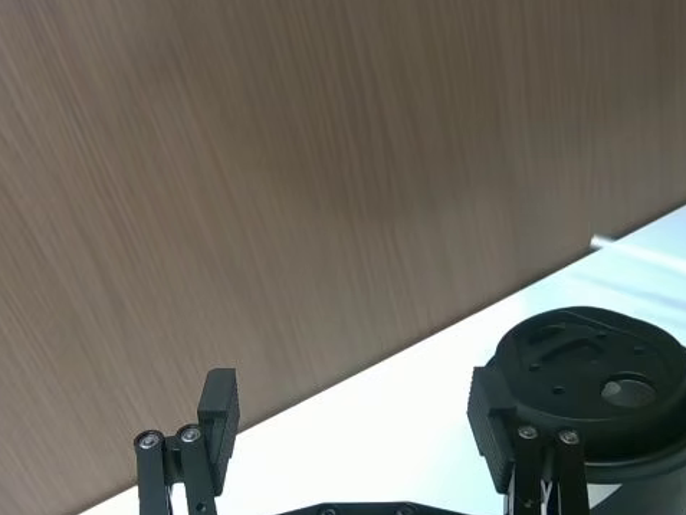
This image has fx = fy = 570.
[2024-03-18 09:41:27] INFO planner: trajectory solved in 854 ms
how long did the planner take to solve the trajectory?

it took 854 ms.

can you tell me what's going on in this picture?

a black two-fingered gripper is over a white surface next to a wood-grain panel, with a round black lid by its right finger.

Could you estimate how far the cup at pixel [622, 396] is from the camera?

Roughly 0.204 meters

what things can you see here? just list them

gripper fingers, round black lid, wood-grain panel, white surface

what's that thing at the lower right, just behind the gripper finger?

it's a round black lid that looks like the top of a drink cup.

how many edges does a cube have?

a cube has 12 edges.

